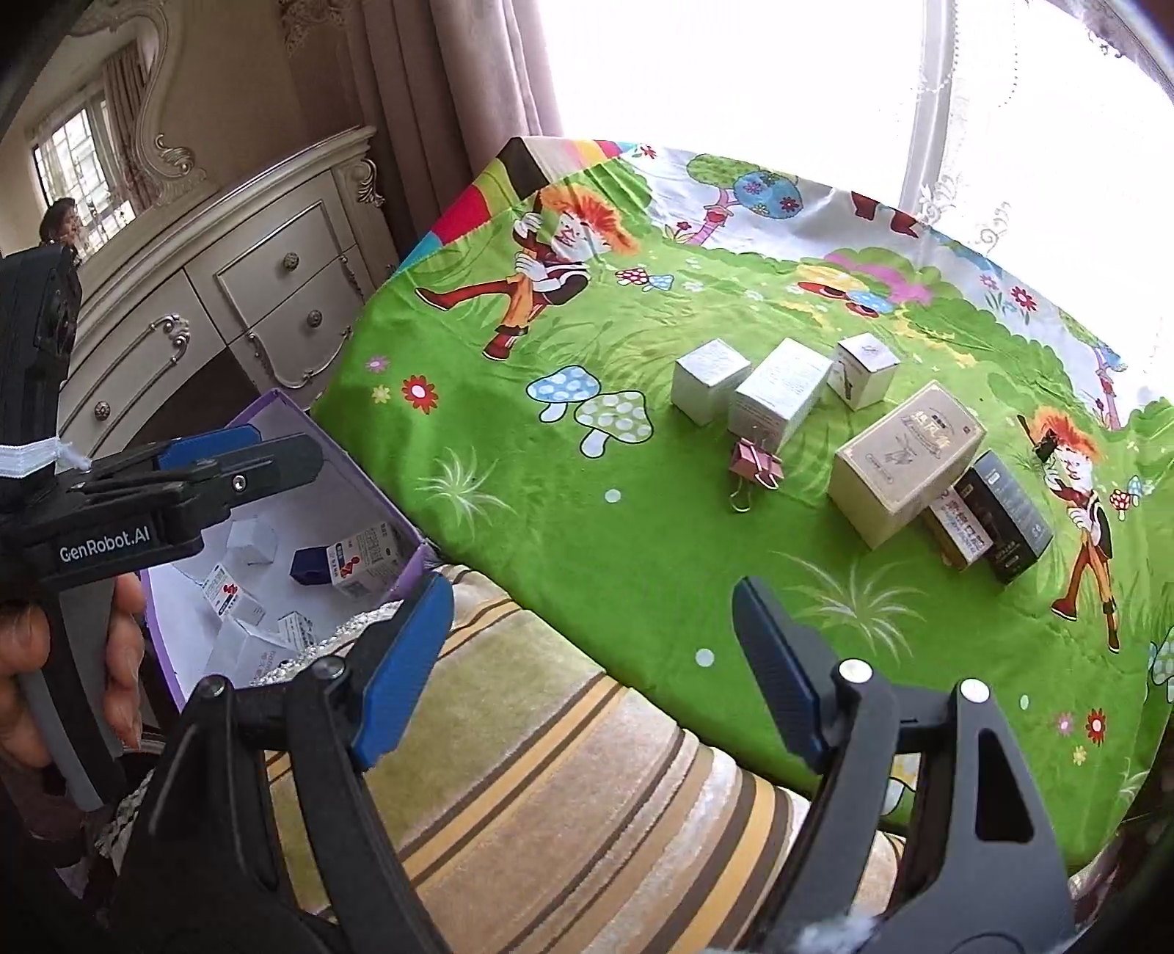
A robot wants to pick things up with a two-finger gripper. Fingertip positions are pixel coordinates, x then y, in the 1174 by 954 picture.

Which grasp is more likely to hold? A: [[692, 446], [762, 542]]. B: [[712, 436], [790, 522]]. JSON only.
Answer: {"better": "B", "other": "slips"}

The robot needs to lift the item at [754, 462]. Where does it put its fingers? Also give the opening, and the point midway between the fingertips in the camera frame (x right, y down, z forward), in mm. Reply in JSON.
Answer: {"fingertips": [[728, 441], [784, 511]], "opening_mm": 62, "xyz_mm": [102, 12, 273]}

